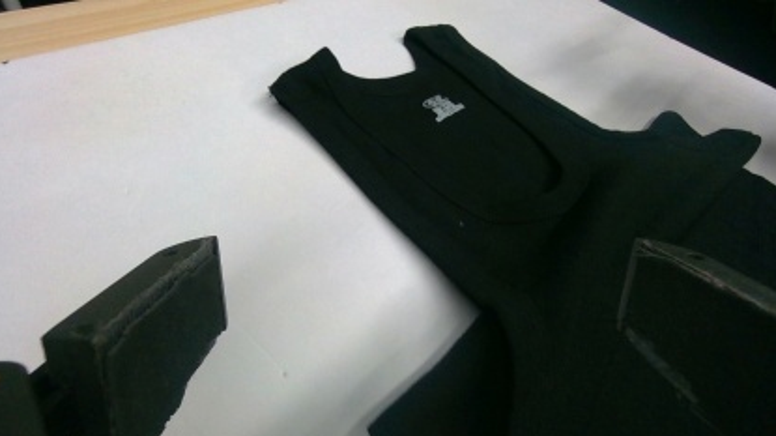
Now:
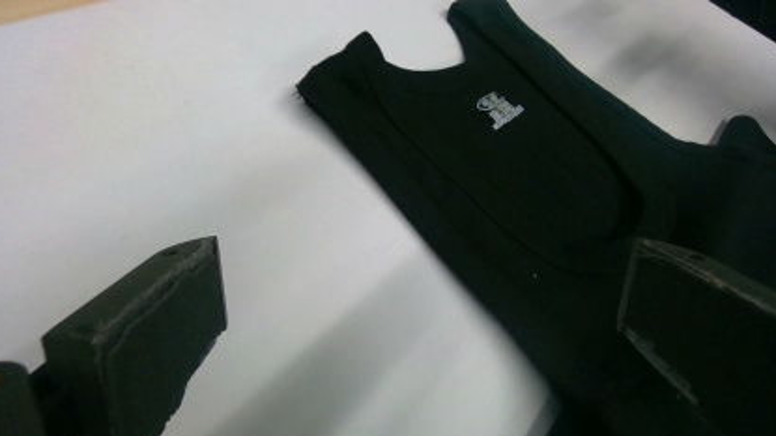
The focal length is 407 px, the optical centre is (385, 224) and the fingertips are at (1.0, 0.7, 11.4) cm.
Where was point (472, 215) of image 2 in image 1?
[411, 181]
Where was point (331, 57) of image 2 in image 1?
[297, 66]
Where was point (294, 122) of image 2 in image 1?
[268, 117]
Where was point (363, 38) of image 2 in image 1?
[324, 52]
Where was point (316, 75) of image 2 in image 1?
[285, 80]
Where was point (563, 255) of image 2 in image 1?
[488, 210]
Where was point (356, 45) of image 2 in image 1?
[317, 58]
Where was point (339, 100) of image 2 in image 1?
[302, 97]
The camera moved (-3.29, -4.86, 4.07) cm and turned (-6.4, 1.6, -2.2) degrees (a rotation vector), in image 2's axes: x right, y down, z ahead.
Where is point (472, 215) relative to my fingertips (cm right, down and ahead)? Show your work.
Same point in image 1: (411, 181)
Lens distortion: small
With the camera's turn undone = (411, 181) rotated by (6.4, -1.6, 2.2) degrees = (403, 135)
Parallax in y = 135 − 215 = -80 px
Pixels from centre = 135 − 224 = -89 px
Depth = (focal length × move down − pixels from centre × move ahead) / parallax = (407 × (-4.86) − (-89) × 4.07) / (-80) = (-1978.02 − (-362.23)) / (-80) = -1615.79 / (-80) = 20.2 cm
Right of the camera = (x − centre x) × depth / focal length = (472 − 385) × 20.2 / 407 = 4.3 cm
Down from the camera = (y − centre y) × depth / focal length = (215 − 224) × 20.2 / 407 = -0.4 cm
Offset = (right, down, depth) − fingertips = (4.3, -0.4, 20.2) − (1.0, 0.7, 11.4) = (3.3, -1.1, 8.8) cm
Between the fingers? no
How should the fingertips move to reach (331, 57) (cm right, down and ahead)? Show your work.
Same point in image 1: (297, 66)
Lens distortion: small
With the camera's turn undone = (297, 66) rotated by (6.4, -1.6, 2.2) degrees = (287, 6)
Parallax in y = 6 − 57 = -51 px
Pixels from centre = 6 − 224 = -218 px
Depth = (focal length × move down − pixels from centre × move ahead) / parallax = (407 × (-4.86) − (-218) × 4.07) / (-51) = (-1978.02 − (-887.26)) / (-51) = -1090.76 / (-51) = 21.4 cm
Right of the camera = (x − centre x) × depth / focal length = (331 − 385) × 21.4 / 407 = -2.8 cm
Down from the camera = (y − centre y) × depth / focal length = (57 − 224) × 21.4 / 407 = -8.8 cm
Offset = (right, down, depth) − fingertips = (-2.8, -8.8, 21.4) − (1.0, 0.7, 11.4) = (-3.8, -9.5, 10.0) cm
Between the fingers? no
